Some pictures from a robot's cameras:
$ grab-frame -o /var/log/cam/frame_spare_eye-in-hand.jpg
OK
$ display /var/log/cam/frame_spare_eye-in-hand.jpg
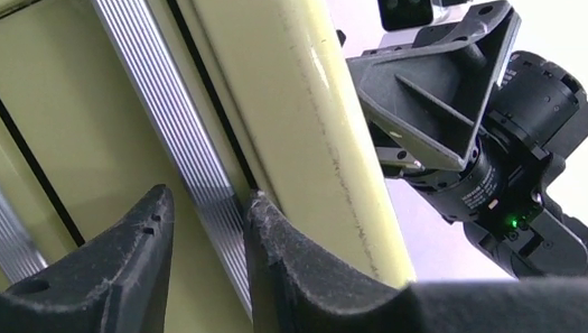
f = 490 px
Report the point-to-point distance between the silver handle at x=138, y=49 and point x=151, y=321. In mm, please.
66 millimeters
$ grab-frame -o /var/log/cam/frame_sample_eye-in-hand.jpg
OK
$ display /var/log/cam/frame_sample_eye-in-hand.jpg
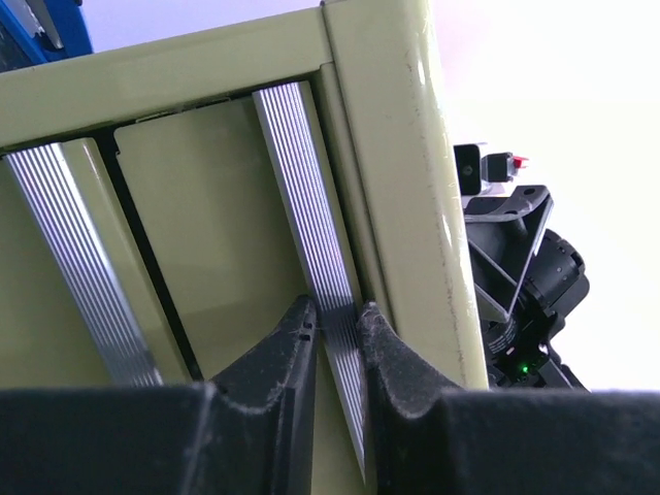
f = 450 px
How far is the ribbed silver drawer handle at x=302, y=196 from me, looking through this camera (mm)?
130 millimeters
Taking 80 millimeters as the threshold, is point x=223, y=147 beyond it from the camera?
Yes
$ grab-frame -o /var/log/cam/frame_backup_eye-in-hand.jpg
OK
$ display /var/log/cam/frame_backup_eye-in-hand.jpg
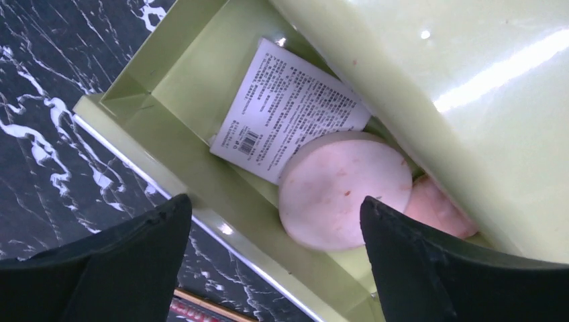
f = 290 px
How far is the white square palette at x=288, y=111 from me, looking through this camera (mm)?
175 millimeters
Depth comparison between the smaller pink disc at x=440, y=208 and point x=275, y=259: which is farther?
The smaller pink disc at x=440, y=208
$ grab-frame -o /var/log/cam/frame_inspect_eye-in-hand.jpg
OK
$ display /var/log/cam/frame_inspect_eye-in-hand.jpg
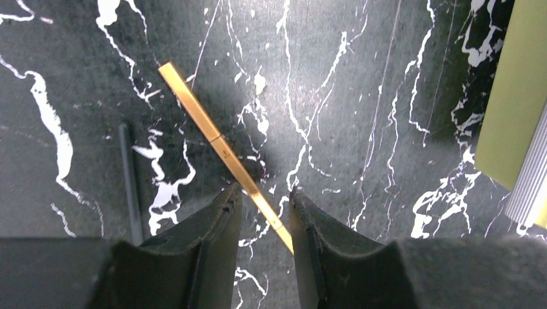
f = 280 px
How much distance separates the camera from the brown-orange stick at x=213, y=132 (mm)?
138 millimeters
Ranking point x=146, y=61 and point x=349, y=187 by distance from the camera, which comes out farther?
Point x=349, y=187
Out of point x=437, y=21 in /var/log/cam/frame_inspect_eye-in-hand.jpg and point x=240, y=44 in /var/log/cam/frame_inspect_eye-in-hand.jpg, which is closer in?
Point x=240, y=44 in /var/log/cam/frame_inspect_eye-in-hand.jpg
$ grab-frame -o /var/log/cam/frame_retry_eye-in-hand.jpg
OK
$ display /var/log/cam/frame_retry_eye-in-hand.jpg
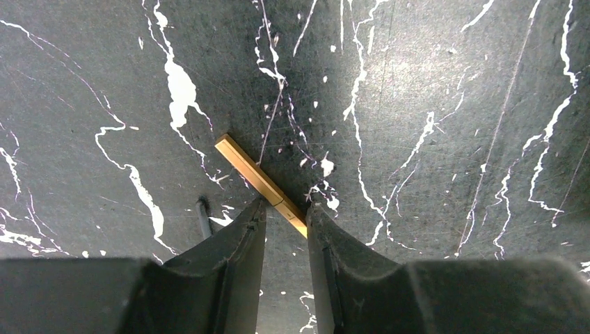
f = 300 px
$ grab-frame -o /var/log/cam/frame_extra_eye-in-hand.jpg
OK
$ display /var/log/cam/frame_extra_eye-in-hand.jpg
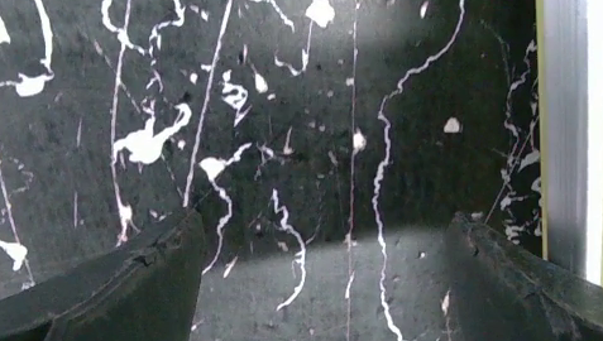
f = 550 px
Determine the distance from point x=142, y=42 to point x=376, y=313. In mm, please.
107 millimeters
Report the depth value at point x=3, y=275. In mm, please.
152 millimeters
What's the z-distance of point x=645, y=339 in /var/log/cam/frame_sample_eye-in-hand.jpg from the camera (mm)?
741 millimeters
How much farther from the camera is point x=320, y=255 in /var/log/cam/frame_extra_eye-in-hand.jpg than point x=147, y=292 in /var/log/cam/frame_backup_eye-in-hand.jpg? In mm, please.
63 millimeters
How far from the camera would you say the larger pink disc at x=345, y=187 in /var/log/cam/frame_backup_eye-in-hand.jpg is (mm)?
177 millimeters
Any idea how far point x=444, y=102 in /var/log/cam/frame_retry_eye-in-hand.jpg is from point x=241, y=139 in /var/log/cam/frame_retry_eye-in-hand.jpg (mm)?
83 millimeters
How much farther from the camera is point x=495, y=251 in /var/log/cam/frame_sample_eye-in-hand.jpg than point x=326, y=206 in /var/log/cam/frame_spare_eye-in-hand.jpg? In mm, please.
125 millimeters
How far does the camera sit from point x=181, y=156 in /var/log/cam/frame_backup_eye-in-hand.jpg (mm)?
167 millimeters
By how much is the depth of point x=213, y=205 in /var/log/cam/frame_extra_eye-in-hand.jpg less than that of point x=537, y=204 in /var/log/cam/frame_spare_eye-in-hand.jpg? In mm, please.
206 millimeters
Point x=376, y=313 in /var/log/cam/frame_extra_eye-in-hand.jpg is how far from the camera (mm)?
174 millimeters
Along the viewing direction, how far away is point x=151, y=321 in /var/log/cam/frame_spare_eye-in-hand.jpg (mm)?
102 millimeters
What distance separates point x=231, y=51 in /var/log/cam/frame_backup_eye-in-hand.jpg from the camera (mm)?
179 millimeters
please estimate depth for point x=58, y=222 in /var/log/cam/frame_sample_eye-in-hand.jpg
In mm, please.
122 millimeters
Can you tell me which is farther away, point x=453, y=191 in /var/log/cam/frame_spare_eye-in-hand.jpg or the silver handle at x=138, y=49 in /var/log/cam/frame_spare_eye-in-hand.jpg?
Point x=453, y=191 in /var/log/cam/frame_spare_eye-in-hand.jpg
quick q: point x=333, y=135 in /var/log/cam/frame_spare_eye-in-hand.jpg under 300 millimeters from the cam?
Yes
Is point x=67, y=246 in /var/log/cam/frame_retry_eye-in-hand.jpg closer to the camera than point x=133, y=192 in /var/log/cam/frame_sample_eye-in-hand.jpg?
No
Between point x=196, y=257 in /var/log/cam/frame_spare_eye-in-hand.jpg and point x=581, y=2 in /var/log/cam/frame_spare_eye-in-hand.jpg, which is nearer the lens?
Point x=196, y=257 in /var/log/cam/frame_spare_eye-in-hand.jpg
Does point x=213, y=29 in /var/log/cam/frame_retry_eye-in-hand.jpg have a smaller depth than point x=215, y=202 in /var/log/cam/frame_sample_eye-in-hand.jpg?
Yes
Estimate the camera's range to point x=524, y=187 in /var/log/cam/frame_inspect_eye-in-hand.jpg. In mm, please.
141 millimeters
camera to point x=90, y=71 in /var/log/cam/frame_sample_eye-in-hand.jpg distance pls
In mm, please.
114 millimeters
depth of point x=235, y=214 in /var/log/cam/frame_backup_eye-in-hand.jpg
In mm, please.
165 millimeters
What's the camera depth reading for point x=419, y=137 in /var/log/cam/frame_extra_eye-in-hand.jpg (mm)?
151 millimeters
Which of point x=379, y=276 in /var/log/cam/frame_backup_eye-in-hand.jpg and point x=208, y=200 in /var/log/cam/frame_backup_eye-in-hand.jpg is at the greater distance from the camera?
Point x=208, y=200 in /var/log/cam/frame_backup_eye-in-hand.jpg
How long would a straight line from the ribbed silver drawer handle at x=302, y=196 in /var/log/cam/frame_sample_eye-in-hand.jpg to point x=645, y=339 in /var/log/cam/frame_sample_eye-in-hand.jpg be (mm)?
841 millimeters
